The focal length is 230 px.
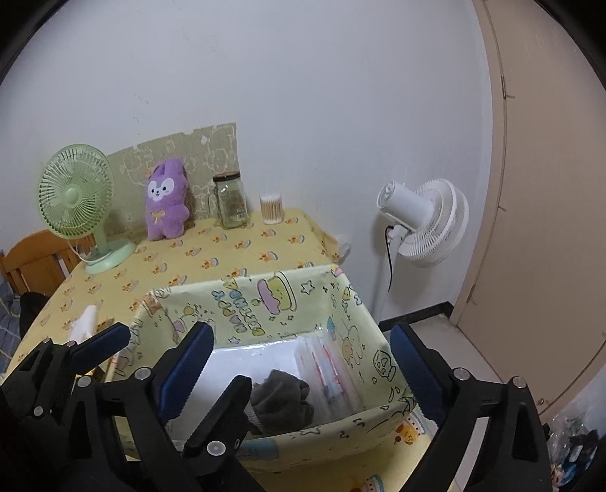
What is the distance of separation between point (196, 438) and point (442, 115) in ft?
3.296

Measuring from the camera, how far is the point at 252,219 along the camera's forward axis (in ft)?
2.091

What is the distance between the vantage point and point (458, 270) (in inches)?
40.71

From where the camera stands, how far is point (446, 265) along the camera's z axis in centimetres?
99.3

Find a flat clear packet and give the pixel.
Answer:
(329, 371)

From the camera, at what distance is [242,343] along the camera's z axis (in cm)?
23.8

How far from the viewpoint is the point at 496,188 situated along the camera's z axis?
72.0 centimetres

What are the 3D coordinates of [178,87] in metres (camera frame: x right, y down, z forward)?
(-0.347, -0.494, 0.456)

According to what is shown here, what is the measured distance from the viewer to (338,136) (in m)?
0.630

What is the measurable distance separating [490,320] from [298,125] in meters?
1.205

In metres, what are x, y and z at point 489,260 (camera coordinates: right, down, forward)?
(0.893, 0.000, 0.839)

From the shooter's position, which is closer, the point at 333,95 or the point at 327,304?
the point at 327,304

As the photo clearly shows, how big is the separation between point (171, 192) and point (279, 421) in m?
0.587

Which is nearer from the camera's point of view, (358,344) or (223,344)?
(358,344)

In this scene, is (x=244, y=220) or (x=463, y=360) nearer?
(x=244, y=220)

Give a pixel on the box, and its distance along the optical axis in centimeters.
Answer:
(287, 302), 22.6 centimeters

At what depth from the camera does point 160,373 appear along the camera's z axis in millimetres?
68

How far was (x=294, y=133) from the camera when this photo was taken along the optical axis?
0.604 m

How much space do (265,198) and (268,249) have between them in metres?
0.167
